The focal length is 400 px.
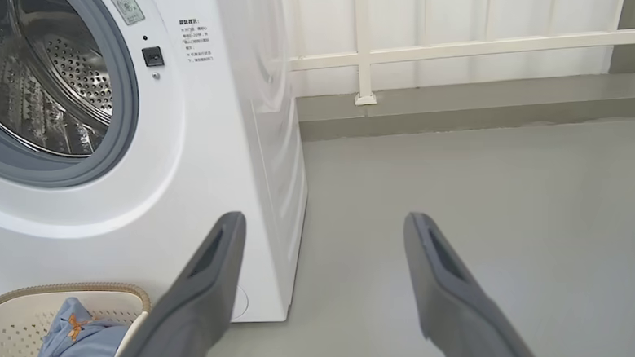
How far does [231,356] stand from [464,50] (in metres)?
1.00

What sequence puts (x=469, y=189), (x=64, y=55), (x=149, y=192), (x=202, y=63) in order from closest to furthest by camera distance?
(x=202, y=63) → (x=149, y=192) → (x=64, y=55) → (x=469, y=189)

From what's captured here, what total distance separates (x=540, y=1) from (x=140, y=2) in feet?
3.65

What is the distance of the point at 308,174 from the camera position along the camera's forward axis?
1.09 m

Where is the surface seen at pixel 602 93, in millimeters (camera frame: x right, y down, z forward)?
(815, -242, 1138)

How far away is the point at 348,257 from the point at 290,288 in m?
0.15

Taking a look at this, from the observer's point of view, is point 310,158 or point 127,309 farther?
point 310,158

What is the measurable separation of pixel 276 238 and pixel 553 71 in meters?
1.14

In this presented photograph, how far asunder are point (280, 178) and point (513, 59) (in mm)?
992

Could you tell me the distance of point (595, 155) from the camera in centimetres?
100.0

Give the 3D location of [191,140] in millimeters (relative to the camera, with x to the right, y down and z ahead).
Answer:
(-148, -44, 476)

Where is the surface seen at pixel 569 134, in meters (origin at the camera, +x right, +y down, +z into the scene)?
(0.695, -0.119, 1.109)

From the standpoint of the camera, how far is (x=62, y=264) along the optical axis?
600mm

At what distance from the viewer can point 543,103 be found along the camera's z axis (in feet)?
3.73

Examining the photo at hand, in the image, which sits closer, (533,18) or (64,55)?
(64,55)

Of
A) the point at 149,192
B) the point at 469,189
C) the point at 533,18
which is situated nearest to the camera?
the point at 149,192

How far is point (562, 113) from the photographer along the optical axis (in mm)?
1147

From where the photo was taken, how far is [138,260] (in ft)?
1.92

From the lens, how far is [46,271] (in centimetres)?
60.9

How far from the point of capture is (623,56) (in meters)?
1.21

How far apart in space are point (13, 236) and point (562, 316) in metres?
0.81

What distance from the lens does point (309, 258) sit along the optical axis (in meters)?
0.79
